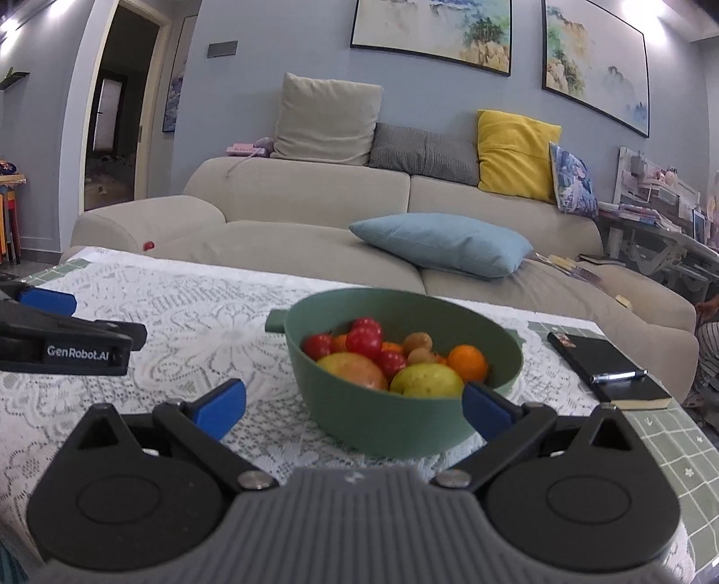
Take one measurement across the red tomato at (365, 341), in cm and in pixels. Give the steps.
True span: about 3.1 cm
Opposite edges: (347, 335), (381, 347)
Span in pixels = sqrt((381 - 347)^2 + (347 - 335)^2) = 36 px
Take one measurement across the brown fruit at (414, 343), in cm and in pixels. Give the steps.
True span: about 2.9 cm
Opposite edges: (402, 346), (431, 339)
Span in pixels = sqrt((431 - 402)^2 + (346 - 339)^2) = 30 px
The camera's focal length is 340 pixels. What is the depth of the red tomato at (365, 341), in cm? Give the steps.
Depth = focal length * true span / span in pixels = 340 * 3.1 / 36 = 29.3 cm
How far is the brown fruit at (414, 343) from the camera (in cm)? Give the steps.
Depth = focal length * true span / span in pixels = 340 * 2.9 / 30 = 32.9 cm
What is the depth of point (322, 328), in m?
0.33
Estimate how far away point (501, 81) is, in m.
1.28
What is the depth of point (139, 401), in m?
0.25
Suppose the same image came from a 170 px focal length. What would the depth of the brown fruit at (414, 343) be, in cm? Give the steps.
Depth = focal length * true span / span in pixels = 170 * 2.9 / 30 = 16.4 cm
